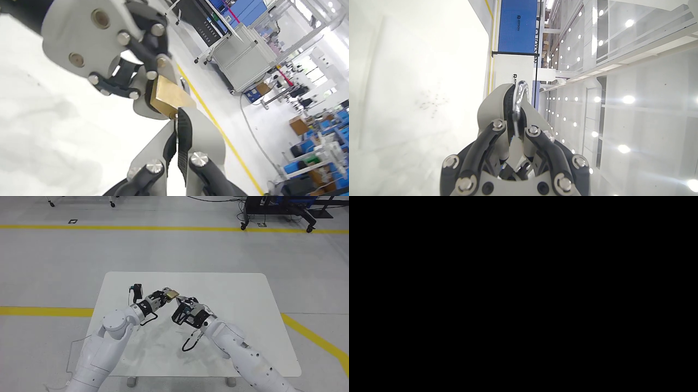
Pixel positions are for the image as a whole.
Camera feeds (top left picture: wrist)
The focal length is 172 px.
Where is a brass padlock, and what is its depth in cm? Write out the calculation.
Pixel: (169, 99)
Opposite edges: (160, 113), (181, 88)
Size in pixels = sqrt((181 - 160)^2 + (113 - 88)^2) = 33 px
Actual size: about 3.0 cm
Distance from the camera = focal length * actual size / size in pixels = 172 * 3.0 / 33 = 15.6 cm
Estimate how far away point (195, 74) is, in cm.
263.3
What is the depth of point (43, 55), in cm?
32.7
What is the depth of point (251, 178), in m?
2.048
